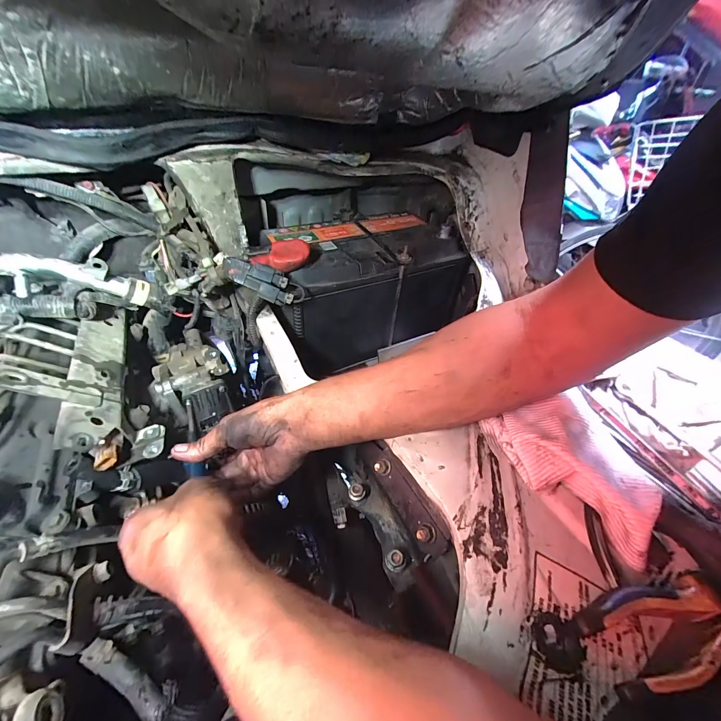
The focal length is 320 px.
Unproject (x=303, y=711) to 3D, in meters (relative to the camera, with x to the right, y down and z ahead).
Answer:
(-0.024, 0.148, 0.135)

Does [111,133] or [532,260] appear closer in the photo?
[111,133]

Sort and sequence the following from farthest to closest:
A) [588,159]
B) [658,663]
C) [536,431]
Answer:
[588,159], [536,431], [658,663]

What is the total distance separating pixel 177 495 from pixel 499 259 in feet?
1.764

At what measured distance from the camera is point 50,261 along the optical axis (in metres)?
0.387

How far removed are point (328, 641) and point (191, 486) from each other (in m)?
0.146

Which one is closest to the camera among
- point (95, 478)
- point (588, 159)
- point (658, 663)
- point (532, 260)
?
point (658, 663)

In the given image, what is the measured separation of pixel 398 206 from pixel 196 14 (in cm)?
56.7

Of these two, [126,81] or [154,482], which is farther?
[154,482]

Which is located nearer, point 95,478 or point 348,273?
point 95,478

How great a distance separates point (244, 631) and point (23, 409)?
13.22 inches

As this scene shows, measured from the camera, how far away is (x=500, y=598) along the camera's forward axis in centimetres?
21.0

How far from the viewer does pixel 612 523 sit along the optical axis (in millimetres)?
244

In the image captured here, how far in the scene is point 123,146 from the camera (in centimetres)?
33.0

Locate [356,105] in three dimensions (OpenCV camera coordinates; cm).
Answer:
(-0.4, -30.8, 38.9)

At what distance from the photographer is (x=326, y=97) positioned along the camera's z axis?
1.151 feet

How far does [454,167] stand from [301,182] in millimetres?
251

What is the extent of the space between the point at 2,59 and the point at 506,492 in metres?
0.503

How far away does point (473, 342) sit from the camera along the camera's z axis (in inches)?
10.67

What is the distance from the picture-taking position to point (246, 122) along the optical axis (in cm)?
38.7

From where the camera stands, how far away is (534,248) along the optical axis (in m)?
0.446

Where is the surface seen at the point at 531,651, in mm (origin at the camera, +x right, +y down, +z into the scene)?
(102, 173, 192)

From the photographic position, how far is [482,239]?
528mm
